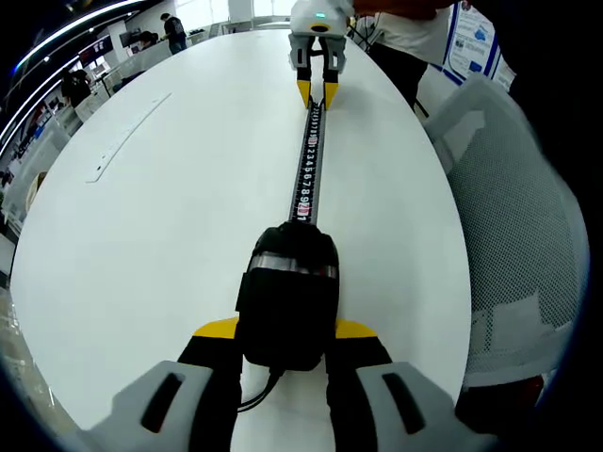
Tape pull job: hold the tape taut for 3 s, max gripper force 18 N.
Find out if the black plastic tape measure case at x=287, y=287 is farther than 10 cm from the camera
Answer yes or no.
No.
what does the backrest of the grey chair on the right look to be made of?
Mesh fabric, probably with a plastic frame
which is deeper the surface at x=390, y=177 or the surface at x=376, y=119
surface at x=376, y=119
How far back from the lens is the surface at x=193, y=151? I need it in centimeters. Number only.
23.1
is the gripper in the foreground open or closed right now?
It's partly open, with its fingers closed around a black object.
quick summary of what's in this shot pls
A gripper holds a black tape measure over a white table while a second gripper at the far end holds the pulled-out tape, with an office-like room behind.
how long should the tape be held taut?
It should be held taut for 3 s.
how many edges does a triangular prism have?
A triangular prism has 9 edges.
